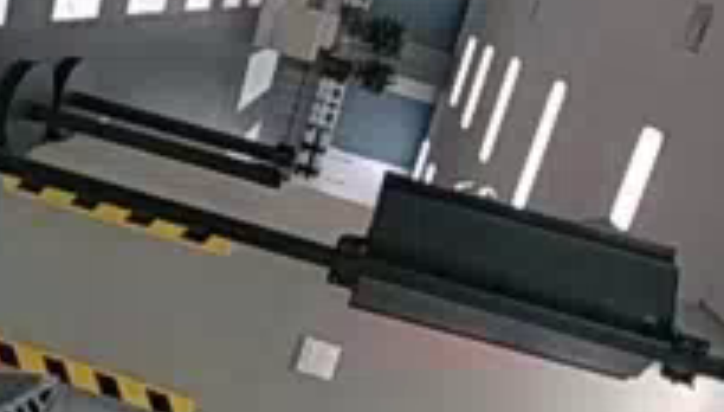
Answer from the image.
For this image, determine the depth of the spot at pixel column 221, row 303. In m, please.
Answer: 2.43
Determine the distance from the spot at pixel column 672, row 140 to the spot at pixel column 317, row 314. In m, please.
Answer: 2.44
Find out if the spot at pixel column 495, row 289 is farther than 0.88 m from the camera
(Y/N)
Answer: Y
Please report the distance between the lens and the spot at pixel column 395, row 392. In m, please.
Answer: 2.48
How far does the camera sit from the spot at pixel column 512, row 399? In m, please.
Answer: 2.47
